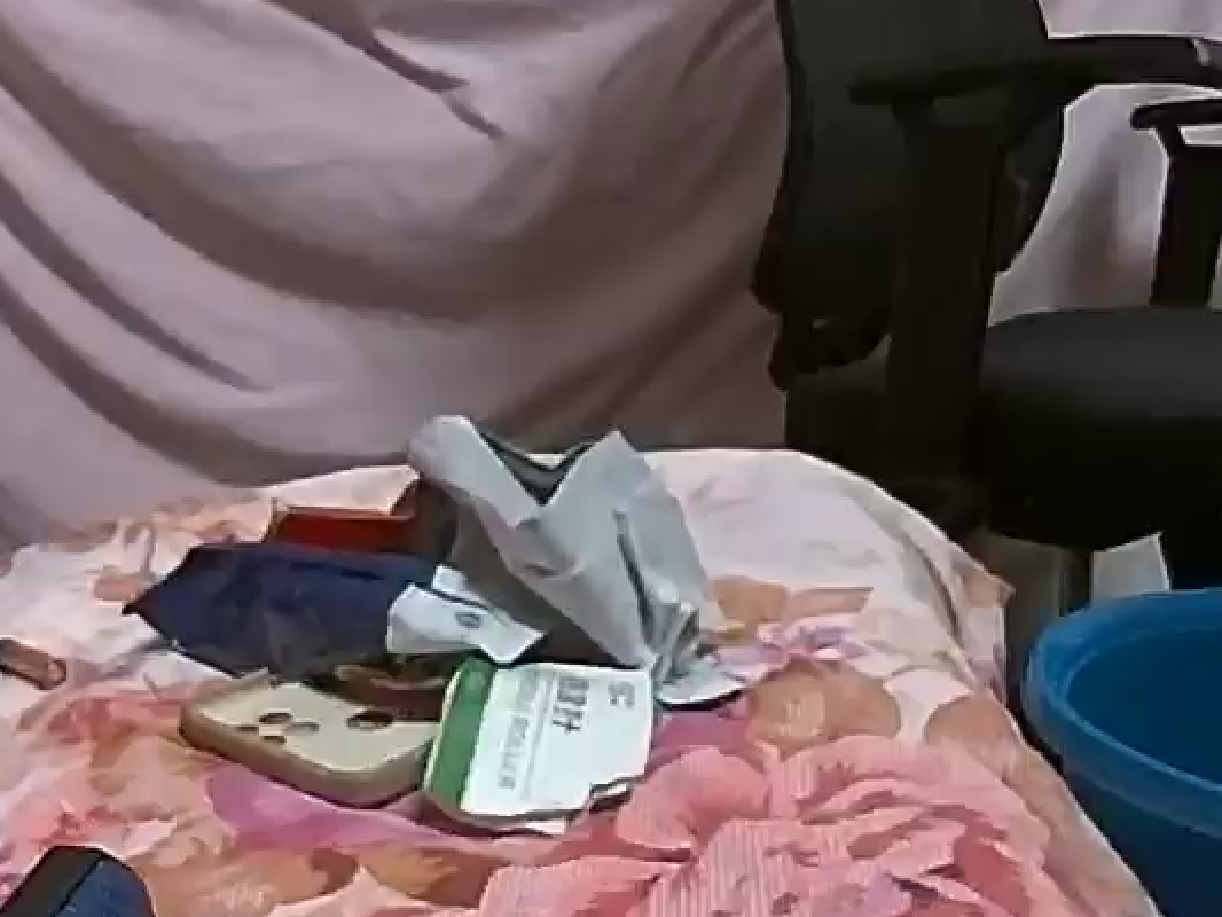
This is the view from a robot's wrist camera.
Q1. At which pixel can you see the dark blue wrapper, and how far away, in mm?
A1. 278,608, 392 mm

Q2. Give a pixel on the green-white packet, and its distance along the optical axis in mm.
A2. 553,746, 324 mm

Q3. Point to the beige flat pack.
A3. 312,739

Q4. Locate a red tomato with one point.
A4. I don't see any red tomato in this image.

